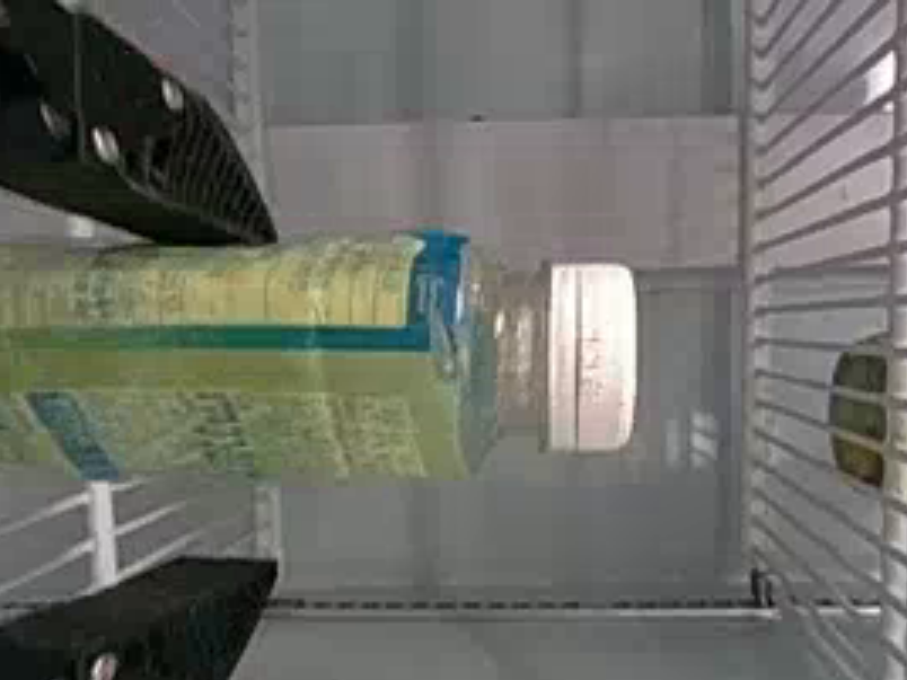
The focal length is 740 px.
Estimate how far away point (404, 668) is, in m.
0.35
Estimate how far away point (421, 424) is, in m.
0.14
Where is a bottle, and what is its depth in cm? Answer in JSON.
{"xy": [329, 360], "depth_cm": 13.6}
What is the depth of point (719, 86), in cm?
41.9
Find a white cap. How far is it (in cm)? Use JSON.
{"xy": [593, 289], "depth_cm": 15.0}
